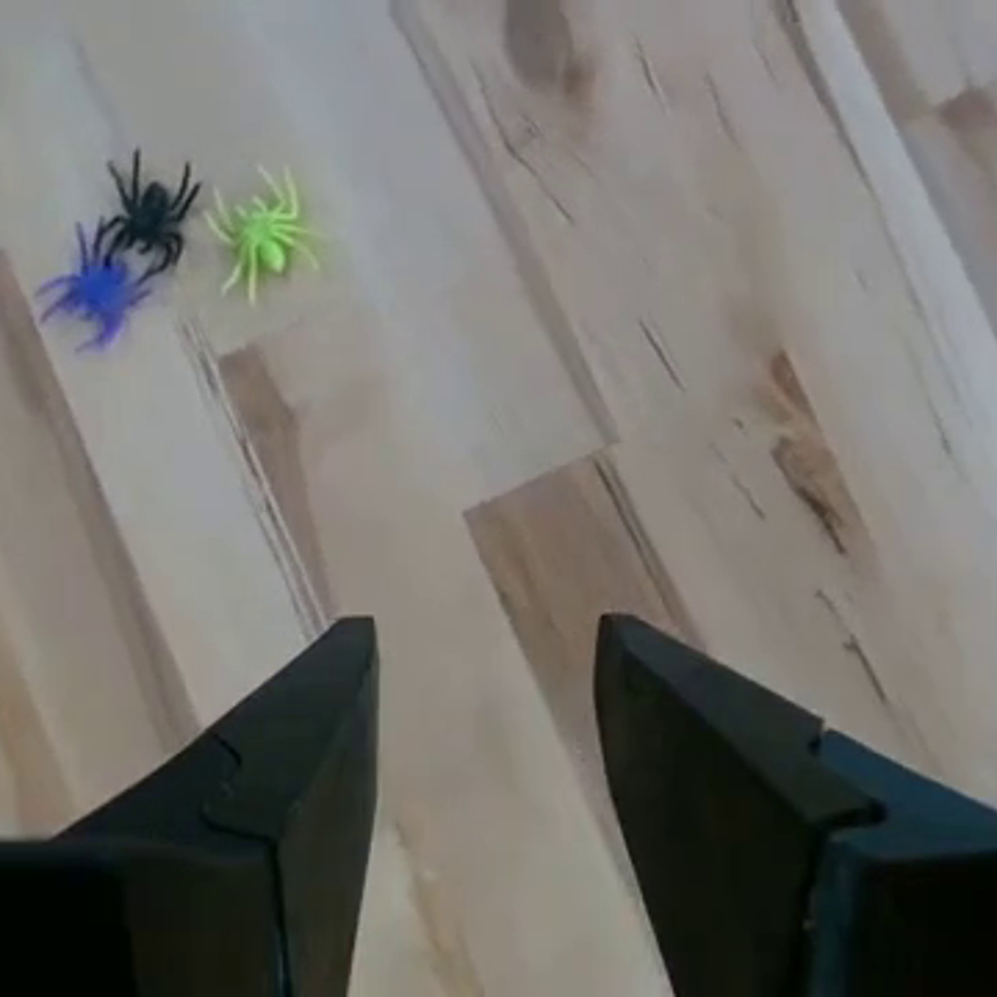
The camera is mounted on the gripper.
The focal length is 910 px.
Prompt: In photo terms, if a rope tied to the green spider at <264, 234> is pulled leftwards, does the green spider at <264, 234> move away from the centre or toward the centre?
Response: Away from the centre.

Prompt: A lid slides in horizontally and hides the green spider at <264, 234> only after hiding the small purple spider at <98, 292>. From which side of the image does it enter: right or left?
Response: Left.

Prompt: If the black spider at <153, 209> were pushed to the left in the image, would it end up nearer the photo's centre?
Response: No.

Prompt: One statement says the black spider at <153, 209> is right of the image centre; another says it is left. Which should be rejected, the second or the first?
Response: The first.

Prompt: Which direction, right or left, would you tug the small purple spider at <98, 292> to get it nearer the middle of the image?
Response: Right.

